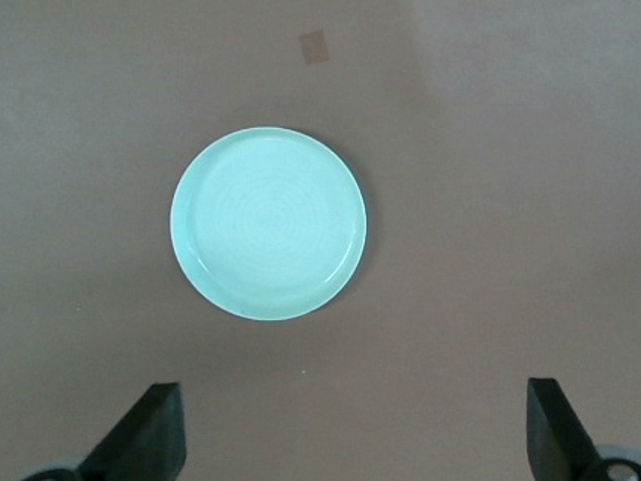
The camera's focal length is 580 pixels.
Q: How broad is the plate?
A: 18.6 cm
